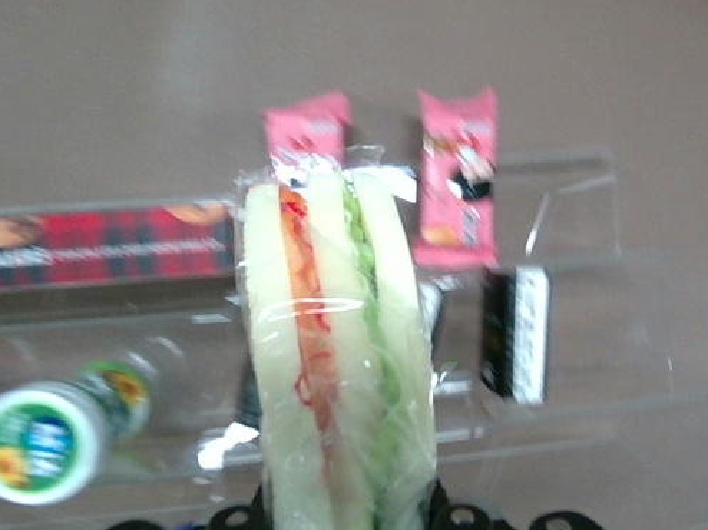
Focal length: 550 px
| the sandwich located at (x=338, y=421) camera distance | 11.9 centimeters. |
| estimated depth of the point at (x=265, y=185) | 14.3 centimeters. |
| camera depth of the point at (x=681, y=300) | 44.2 centimeters. |
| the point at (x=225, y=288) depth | 42.0 centimeters. |
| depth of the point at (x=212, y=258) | 32.8 centimeters. |
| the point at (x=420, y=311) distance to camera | 13.2 centimeters. |
